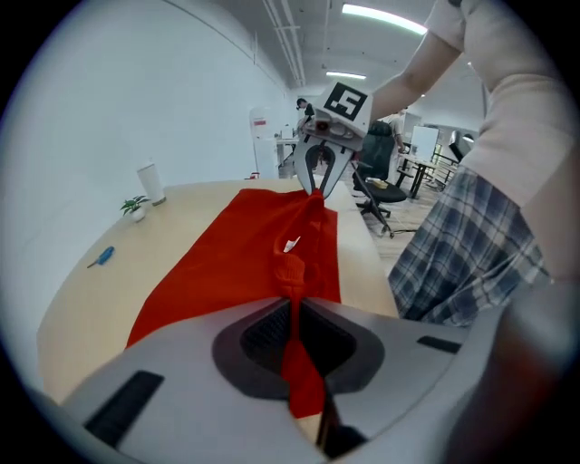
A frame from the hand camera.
> Find the depth of the surface at (x=215, y=184). Report lengths in m. Leave out the unit.
0.563
> Which has more distance from the camera: the surface at (x=400, y=244) or the surface at (x=254, y=220)?
surface at (x=400, y=244)
> Give me the range from the camera to the surface at (x=224, y=148). Report lengths in m. Leave out the unit.
1.180
> Is the surface at (x=294, y=109) nearer than 6.7 metres to the camera or not? Write 1 for yes and 0 for no.
1
> Who is nearer to the camera, the surface at (x=341, y=271) or the surface at (x=216, y=185)?
surface at (x=341, y=271)
> Please give distance of the surface at (x=294, y=109) from the surface at (x=400, y=244). Report lengths in m. Leave out the unit.
5.055
